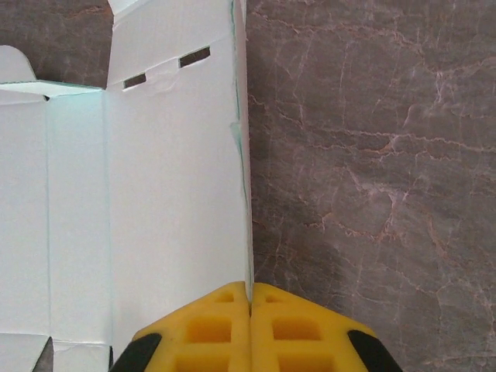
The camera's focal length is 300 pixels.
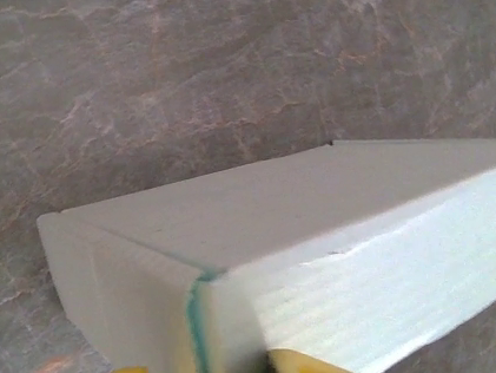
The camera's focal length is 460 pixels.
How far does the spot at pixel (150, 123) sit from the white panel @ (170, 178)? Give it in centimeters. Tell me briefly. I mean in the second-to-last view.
About 3.2 cm apart.
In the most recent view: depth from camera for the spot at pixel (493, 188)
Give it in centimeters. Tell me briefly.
I'd say 13.9 cm.
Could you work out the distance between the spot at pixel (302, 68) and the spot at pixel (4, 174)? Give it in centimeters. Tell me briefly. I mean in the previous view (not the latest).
About 19.6 cm, straight-line.
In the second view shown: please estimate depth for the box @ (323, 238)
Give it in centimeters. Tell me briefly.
About 9.9 cm from the camera.
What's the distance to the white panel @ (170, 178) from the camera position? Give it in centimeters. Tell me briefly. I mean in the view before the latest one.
It's about 15.0 cm away.
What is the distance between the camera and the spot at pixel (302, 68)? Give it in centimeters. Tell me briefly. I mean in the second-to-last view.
I'd estimate 18.0 cm.
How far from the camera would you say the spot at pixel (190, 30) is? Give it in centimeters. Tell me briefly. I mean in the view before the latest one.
Looks like 13.9 cm.
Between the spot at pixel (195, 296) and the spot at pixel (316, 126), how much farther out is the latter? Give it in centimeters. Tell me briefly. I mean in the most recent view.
That's about 15.7 cm.
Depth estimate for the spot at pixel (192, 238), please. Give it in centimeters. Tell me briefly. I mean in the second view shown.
Somewhere near 10.5 cm.
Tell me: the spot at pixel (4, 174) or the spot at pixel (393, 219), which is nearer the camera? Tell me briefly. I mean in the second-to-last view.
The spot at pixel (393, 219), it seems.
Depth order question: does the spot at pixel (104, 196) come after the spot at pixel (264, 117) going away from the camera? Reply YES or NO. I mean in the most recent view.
NO
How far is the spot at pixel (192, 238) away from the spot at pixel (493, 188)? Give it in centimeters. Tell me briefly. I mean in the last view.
The distance is about 9.0 cm.
